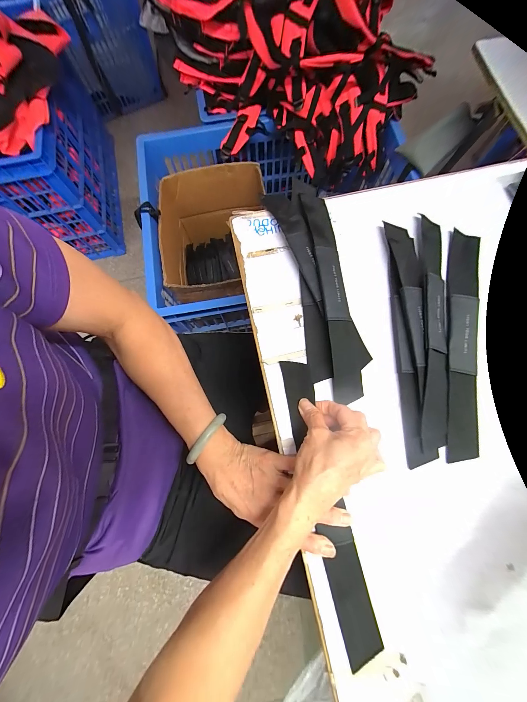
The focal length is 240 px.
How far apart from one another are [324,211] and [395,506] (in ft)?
1.312

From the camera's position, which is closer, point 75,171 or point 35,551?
point 35,551

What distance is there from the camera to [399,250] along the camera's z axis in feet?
1.124

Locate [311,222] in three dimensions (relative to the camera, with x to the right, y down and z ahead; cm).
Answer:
(6.9, -18.4, 34.9)

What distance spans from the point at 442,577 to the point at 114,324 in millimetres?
429

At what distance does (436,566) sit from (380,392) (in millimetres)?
189

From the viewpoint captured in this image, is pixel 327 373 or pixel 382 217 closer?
pixel 327 373

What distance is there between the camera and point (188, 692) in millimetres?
170

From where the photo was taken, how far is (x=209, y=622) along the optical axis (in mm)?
192

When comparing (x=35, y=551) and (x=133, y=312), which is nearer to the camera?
(x=35, y=551)

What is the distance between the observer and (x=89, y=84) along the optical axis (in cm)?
120.9

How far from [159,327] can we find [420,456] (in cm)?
34.0

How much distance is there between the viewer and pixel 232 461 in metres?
0.291

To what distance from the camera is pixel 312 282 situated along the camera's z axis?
325mm

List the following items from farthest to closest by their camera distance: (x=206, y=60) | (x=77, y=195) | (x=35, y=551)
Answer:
1. (x=77, y=195)
2. (x=206, y=60)
3. (x=35, y=551)

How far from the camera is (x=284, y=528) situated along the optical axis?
20.8cm

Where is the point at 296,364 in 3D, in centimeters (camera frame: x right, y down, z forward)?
(4.3, 1.7, 31.5)

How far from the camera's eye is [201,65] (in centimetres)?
77.4

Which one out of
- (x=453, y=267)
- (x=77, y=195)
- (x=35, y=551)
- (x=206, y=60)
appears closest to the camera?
(x=35, y=551)

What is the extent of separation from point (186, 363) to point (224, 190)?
0.789 meters

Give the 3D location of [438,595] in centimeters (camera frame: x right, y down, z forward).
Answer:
(18.3, 25.5, 25.5)

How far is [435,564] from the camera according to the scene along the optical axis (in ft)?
0.861

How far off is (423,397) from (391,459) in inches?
3.23
